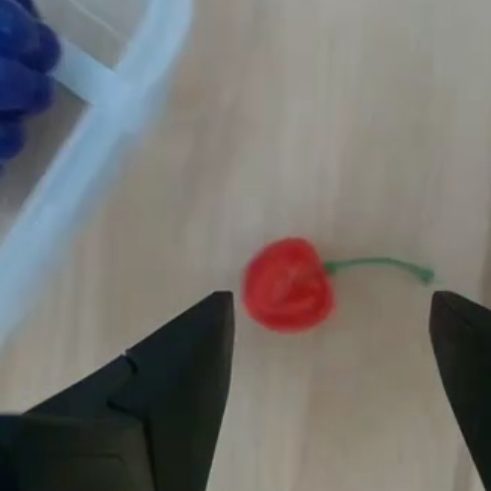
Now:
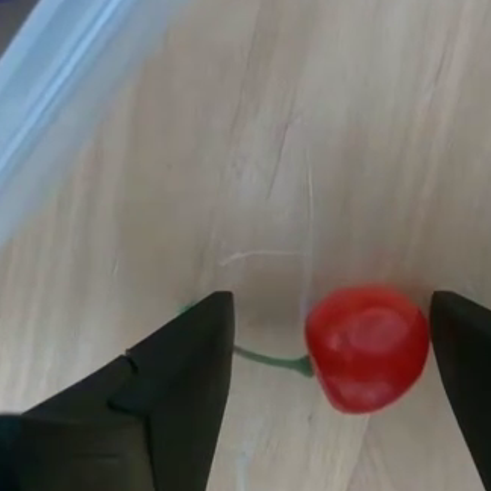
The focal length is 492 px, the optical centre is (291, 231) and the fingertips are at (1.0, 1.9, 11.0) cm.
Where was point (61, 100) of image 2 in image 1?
[70, 219]
